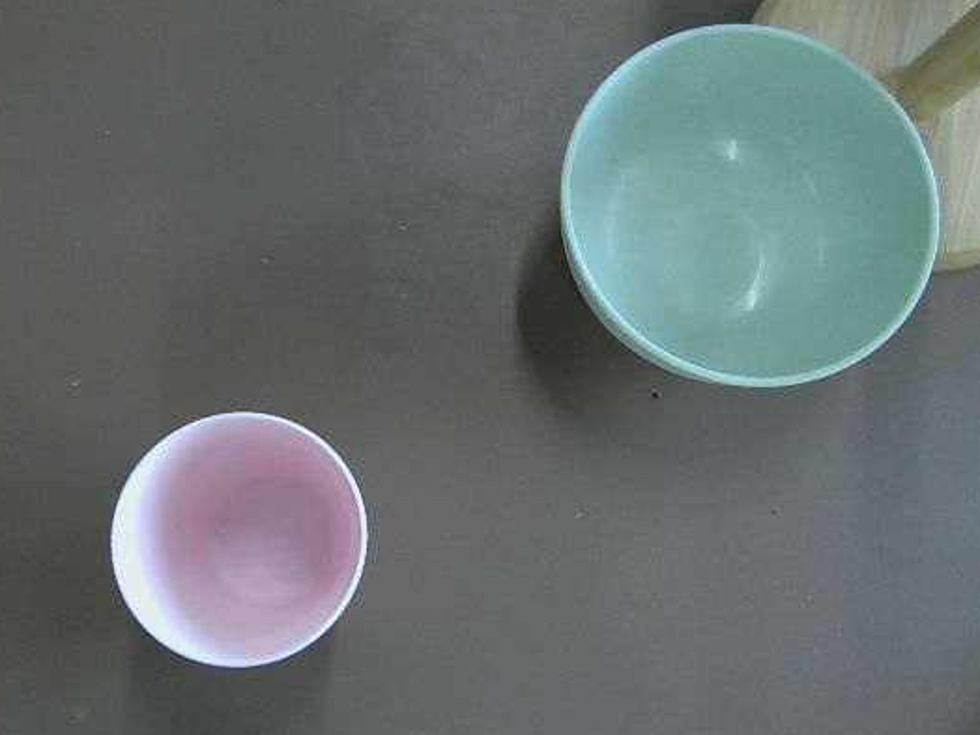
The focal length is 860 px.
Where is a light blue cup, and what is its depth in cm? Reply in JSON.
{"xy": [750, 199], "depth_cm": 35.2}
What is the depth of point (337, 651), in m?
0.338
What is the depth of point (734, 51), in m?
0.319
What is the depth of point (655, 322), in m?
0.344
